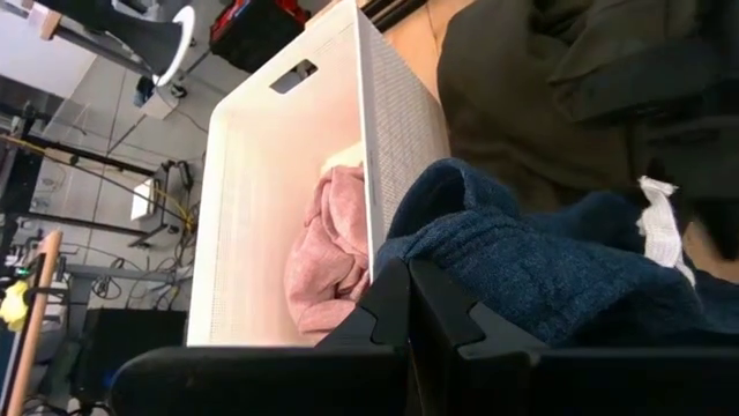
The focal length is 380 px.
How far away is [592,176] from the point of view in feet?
1.159

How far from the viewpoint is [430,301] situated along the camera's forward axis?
7.6 centimetres

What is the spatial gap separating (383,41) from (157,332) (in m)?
2.522

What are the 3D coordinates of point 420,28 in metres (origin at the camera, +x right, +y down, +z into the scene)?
(0.081, -0.309, 0.626)

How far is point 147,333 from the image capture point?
7.498 ft

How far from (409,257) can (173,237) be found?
3081mm

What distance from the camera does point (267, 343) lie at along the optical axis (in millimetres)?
535

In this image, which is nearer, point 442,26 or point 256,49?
point 442,26

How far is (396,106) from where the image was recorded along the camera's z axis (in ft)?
1.346

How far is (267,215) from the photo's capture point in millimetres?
592

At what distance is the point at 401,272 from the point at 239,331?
0.482m

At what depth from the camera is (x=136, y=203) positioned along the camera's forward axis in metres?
2.929

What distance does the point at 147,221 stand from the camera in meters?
2.948

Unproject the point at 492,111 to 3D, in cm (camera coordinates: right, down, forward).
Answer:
(13.1, -11.0, 40.6)

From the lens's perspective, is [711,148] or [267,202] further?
[267,202]

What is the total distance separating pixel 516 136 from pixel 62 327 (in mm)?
2585

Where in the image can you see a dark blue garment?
(521,272)

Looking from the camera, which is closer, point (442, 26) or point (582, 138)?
point (582, 138)
